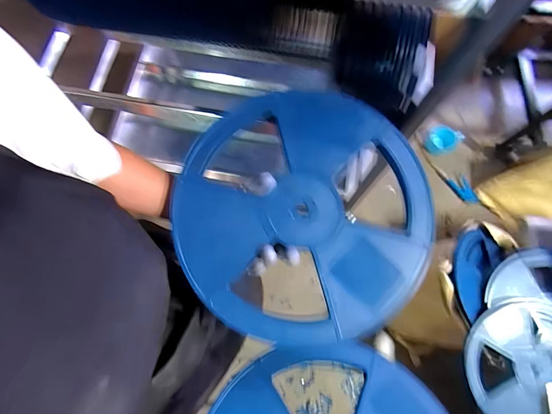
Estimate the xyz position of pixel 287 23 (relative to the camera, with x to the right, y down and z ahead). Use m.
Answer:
(0.034, -0.559, 0.958)

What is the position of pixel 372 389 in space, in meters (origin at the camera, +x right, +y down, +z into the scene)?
(0.123, 0.232, 0.400)

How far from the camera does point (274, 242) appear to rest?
0.39 metres

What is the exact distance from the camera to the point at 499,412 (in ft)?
2.49

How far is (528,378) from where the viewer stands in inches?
30.00

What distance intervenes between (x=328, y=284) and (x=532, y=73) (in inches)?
63.56

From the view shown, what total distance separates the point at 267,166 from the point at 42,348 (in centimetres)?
28.2

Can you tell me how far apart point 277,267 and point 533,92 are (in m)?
1.38

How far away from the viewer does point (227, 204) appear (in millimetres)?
404

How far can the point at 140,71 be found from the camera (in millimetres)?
1366

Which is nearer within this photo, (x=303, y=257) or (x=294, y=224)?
(x=294, y=224)

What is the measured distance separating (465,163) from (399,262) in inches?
47.98

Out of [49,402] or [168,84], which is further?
[168,84]

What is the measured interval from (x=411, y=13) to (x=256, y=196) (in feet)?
1.36

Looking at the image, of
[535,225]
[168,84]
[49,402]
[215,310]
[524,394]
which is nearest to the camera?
[49,402]

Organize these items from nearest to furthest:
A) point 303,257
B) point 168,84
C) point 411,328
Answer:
point 411,328 → point 303,257 → point 168,84

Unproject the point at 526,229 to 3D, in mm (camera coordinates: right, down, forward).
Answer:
(717, 64, 900)

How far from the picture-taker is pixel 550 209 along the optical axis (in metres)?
1.23

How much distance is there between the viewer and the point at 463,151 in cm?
135.3

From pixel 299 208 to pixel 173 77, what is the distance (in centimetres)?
124.8

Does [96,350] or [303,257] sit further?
[303,257]

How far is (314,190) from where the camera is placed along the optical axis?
0.40m

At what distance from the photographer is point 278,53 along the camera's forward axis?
2.891 ft
